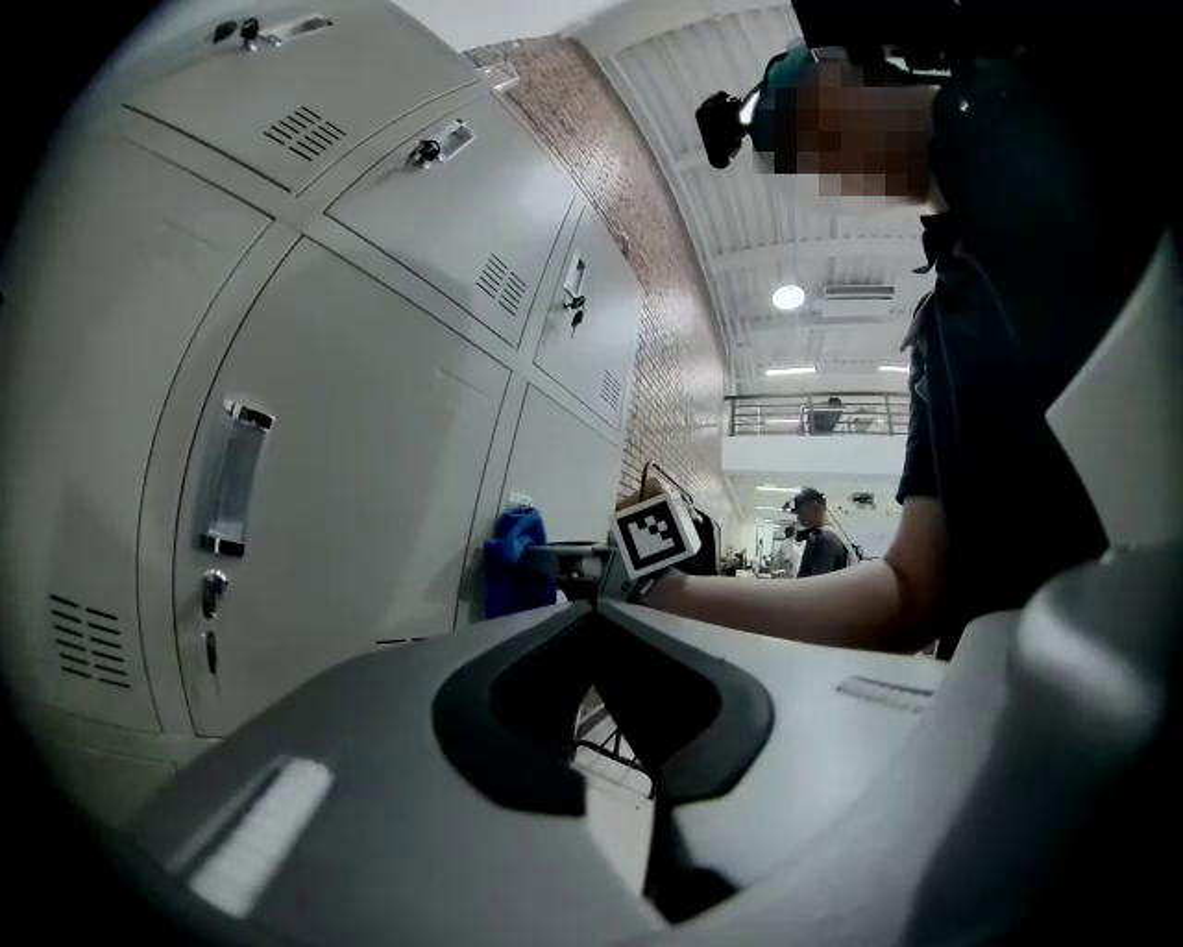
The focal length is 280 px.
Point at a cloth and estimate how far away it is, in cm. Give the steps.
Position in the image: (516, 555)
Opposite edges: (483, 563), (548, 554)
Span in pixels = √((548 - 483)² + (563 - 554)²) = 66 px
True span ≈ 7.3 cm
Depth = focal length × true span / span in pixels = 280 × 7.3 / 66 = 31.0 cm
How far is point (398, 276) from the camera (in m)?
0.20
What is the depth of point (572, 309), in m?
0.43
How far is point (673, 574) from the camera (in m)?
0.27
